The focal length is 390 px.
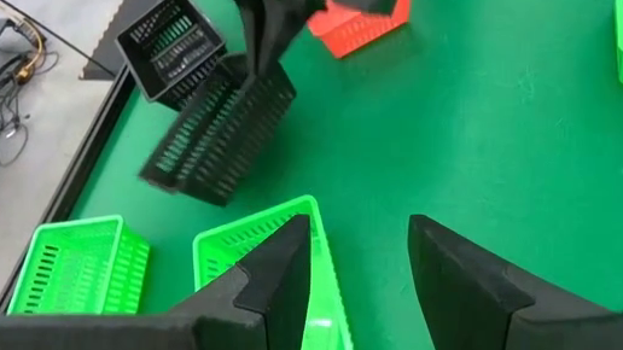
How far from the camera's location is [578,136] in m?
0.32

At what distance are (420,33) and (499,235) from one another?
23.6 cm

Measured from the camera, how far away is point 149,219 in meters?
0.45

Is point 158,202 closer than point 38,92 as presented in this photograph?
Yes

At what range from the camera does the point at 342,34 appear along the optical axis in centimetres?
40.8

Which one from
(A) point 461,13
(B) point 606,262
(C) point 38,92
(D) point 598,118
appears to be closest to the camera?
(B) point 606,262

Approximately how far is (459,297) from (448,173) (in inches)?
11.48

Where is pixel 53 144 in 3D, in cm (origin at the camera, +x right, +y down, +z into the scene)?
(-137.3, -16.5, 211.5)

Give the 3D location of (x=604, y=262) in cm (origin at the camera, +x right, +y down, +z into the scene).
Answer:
(21.5, 6.4, 27.8)

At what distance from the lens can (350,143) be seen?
15.64 inches

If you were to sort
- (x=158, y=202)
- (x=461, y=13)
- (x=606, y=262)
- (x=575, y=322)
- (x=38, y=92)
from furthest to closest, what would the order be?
(x=38, y=92)
(x=158, y=202)
(x=461, y=13)
(x=606, y=262)
(x=575, y=322)

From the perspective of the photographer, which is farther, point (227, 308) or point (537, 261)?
point (537, 261)

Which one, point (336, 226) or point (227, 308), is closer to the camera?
point (227, 308)

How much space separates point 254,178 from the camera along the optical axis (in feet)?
1.39

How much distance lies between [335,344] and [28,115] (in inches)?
104.38

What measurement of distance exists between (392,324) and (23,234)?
2141 mm

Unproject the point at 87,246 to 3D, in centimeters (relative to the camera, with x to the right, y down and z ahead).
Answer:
(-24.5, 7.9, 43.6)

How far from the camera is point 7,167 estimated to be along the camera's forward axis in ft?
7.14

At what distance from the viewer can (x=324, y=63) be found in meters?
0.45

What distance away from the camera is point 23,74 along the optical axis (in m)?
2.48

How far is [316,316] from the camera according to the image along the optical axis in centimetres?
33.8

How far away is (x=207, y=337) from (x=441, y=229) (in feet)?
0.22

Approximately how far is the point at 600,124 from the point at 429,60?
167mm
